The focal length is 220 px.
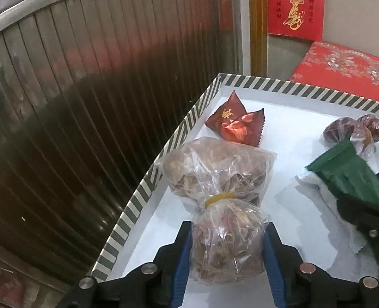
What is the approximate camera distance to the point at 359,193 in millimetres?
116

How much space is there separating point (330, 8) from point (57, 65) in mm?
663

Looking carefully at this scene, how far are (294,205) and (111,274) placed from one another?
0.15 m

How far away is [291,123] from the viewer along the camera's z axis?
23.1cm

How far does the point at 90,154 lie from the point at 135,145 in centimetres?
9.7

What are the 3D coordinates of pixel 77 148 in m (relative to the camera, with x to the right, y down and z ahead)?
(-0.164, -0.010, 0.284)

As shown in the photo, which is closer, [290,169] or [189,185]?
[189,185]

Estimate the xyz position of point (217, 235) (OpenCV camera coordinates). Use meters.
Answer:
(0.013, 0.040, 0.101)

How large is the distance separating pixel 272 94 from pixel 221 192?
18.6 cm

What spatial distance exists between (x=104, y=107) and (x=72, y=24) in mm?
136

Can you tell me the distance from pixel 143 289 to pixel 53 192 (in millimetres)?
266

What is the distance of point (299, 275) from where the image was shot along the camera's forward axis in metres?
0.06

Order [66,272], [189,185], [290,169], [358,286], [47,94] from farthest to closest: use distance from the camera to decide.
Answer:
1. [66,272]
2. [47,94]
3. [290,169]
4. [189,185]
5. [358,286]

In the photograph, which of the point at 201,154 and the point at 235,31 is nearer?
the point at 201,154

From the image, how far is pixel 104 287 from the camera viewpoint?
69 millimetres

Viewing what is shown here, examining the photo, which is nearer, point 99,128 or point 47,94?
point 47,94

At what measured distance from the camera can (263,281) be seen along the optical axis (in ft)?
0.41

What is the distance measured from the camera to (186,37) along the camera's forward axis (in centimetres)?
40.2

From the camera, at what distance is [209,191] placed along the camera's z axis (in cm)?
12.4

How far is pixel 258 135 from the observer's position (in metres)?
0.20

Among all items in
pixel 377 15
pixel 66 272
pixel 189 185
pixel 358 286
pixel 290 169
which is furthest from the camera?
pixel 377 15

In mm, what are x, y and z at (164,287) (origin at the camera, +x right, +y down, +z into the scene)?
(-11, 48, 68)

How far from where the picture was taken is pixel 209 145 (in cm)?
13.9
